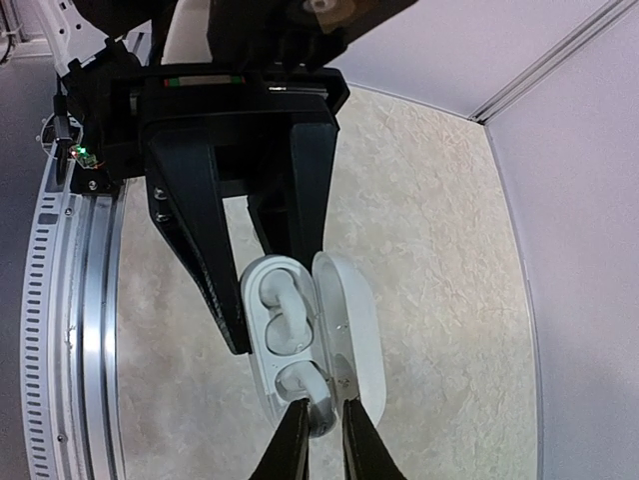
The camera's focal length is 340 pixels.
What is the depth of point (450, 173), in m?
0.615
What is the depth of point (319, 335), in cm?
10.9
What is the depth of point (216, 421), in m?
0.344
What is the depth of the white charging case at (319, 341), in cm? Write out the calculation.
Actual size ≈ 3.9 cm
Endpoints: (252, 350), (378, 335)
Size in pixels = √((378 − 252)² + (350 − 335)²) = 127 px
Distance = focal length × actual size / size in pixels = 340 × 3.9 / 127 = 10.4 cm
